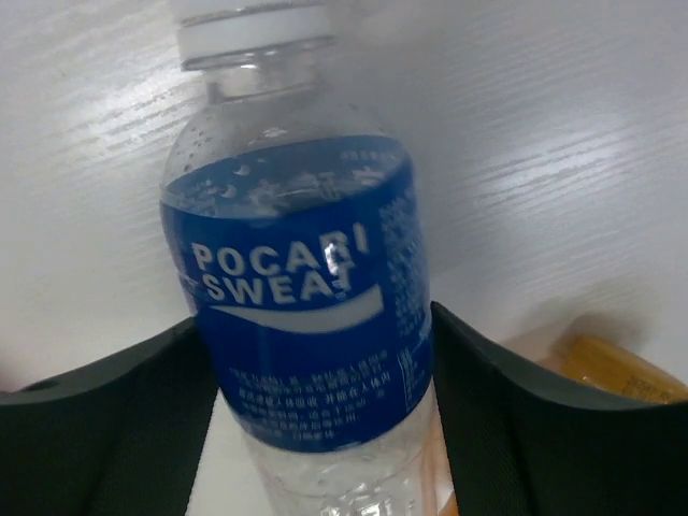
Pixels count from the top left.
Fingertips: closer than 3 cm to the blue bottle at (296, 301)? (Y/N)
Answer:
N
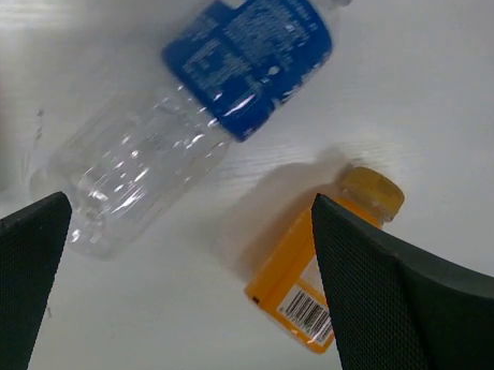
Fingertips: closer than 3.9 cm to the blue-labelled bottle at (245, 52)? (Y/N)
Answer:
N
